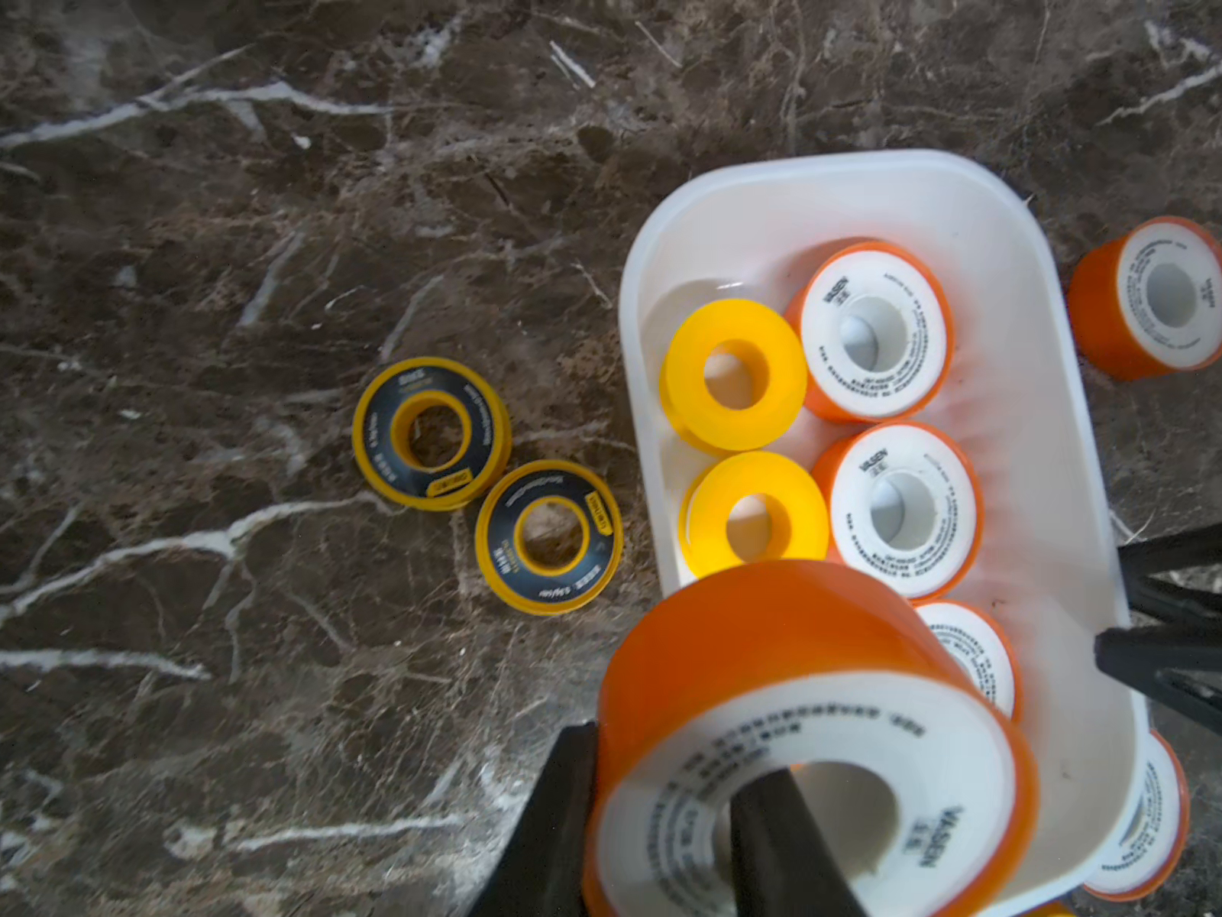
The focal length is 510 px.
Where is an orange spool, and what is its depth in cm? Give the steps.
Location: (776, 636)
Edges: (598, 738), (1024, 738)
Apparent size = 1024 - 598 = 426 px
Real size ≈ 6.8 cm
Distance from the camera = focal length * real size / apparent size = 510 * 6.8 / 426 = 8.1 cm
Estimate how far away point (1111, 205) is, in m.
0.28
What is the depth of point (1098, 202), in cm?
27.6
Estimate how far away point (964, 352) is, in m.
0.23
